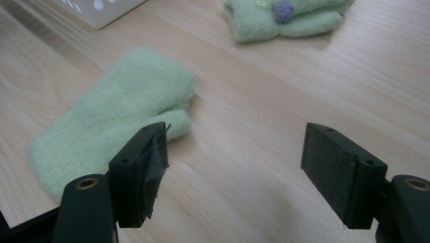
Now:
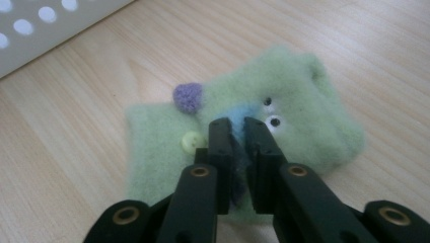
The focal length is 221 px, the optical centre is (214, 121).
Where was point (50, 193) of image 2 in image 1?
[187, 41]
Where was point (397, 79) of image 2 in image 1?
out of view
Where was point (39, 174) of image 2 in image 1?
[178, 36]
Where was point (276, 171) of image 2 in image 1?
on the gripper
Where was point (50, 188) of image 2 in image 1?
[187, 40]
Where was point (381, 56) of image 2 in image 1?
out of view
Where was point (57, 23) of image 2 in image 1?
out of view
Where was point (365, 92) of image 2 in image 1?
out of view
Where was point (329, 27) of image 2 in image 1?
out of view
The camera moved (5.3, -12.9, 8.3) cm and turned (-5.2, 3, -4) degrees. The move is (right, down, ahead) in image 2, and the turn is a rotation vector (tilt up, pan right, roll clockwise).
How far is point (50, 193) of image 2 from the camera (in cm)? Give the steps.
Same point in image 1: (187, 41)
Lens distortion: small
Corrected for the turn = (187, 41) rotated by (5.2, -3, 4) degrees = (181, 15)
Disparity in y = 15 - 193 = -178 px
Pixels from centre = 15 - 121 = -106 px
Depth = (focal length · move down - pixels from centre · move ahead) / disparity = (221 · (-12.9) - (-106) · 8.3) / (-178) = (-2850.9 - (-879.8)) / (-178) = -1971.1 / (-178) = 11.1 cm
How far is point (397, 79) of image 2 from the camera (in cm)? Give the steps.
Same point in image 1: out of view, so can't triangulate
Depth ≈ 14.0 cm
